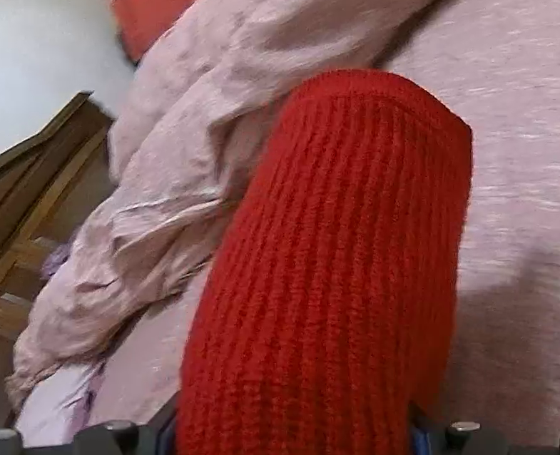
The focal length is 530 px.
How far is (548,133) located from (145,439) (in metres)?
0.32

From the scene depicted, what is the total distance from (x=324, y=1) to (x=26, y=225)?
1.45 metres

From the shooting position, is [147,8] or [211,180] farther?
[147,8]

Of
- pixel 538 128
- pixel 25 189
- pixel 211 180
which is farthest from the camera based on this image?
pixel 25 189

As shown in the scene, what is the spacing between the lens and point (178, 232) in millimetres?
823

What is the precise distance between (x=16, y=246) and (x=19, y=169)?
375 millimetres

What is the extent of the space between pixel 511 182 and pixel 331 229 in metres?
0.24

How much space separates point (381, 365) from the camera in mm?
109

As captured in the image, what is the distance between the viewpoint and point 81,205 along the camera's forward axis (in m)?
1.86

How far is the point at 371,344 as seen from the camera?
0.366ft

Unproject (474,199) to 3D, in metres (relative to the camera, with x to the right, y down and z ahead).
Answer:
(0.134, -0.021, 0.351)

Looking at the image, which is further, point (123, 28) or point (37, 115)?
point (123, 28)

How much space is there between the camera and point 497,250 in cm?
29.8

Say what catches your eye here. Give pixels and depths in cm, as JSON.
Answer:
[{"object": "red knitted sweater", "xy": [329, 290], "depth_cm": 11.7}]

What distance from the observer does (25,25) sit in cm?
232.9

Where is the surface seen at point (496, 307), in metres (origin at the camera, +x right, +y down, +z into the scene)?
(0.118, 0.042, 0.271)

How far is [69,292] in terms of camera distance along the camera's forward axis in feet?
3.36

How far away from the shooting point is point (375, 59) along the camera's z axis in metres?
0.68
